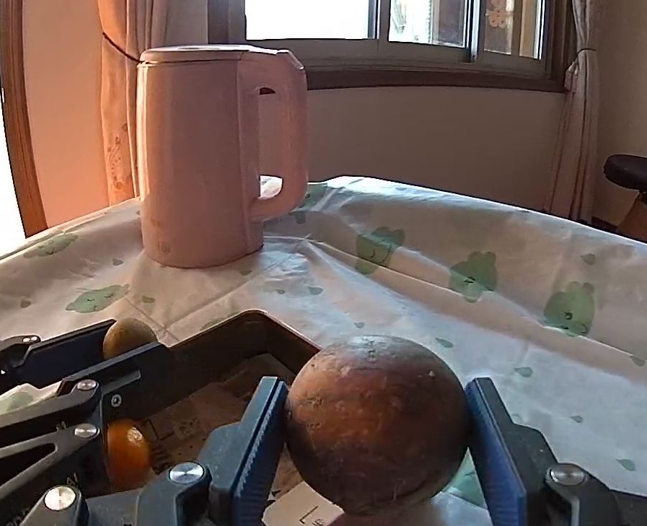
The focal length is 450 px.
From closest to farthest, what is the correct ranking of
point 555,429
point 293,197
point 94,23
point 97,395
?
1. point 97,395
2. point 555,429
3. point 293,197
4. point 94,23

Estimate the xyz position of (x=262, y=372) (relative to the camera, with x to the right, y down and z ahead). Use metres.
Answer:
(-0.042, 0.073, 0.290)

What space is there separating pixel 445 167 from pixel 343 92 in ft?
1.873

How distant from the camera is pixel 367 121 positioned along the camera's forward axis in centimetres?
139.7

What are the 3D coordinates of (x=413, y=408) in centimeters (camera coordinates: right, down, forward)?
(2.0, 3.2, 9.3)

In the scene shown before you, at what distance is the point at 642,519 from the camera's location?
5.4 centimetres

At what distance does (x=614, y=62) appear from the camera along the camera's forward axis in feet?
6.053

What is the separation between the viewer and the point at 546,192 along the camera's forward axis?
2136 millimetres

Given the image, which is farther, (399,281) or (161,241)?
(161,241)

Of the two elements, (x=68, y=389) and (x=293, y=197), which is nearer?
(x=68, y=389)

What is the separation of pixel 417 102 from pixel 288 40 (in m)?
0.528

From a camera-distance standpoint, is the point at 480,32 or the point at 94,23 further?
the point at 480,32

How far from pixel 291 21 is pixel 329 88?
0.835 ft

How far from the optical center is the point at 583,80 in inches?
70.70

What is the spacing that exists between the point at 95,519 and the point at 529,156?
222.9 cm

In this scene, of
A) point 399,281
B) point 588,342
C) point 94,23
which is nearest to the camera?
point 588,342

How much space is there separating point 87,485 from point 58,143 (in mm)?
1055

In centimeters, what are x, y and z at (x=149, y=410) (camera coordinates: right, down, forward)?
(-11.2, 9.1, 25.4)

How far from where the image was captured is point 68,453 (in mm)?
98

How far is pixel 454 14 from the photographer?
154.7 centimetres

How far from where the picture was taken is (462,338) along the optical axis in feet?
1.045

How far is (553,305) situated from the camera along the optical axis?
0.338 metres

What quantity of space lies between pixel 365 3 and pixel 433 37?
363 mm
